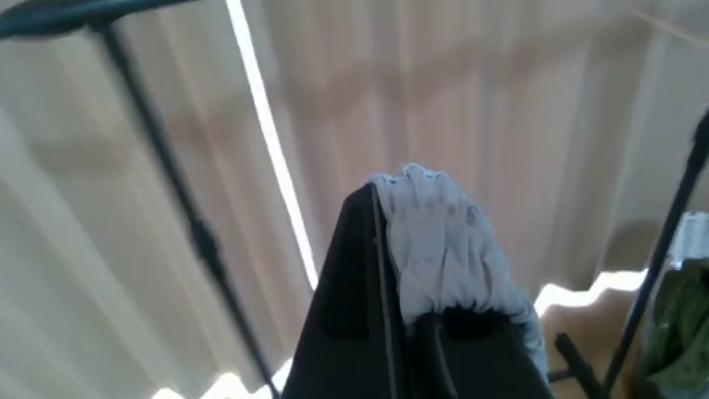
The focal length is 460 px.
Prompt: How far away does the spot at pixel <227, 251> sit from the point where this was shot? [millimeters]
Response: Approximately 964 millimeters

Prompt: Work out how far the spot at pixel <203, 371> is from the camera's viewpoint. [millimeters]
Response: Approximately 1184 millimeters

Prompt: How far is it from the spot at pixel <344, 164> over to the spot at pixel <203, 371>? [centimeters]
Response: Approximately 71.9 centimeters

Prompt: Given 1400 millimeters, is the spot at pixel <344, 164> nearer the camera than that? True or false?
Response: True

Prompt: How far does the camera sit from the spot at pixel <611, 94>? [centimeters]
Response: Approximately 89.5 centimeters

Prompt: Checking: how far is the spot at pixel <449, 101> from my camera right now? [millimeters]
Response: Approximately 834 millimeters

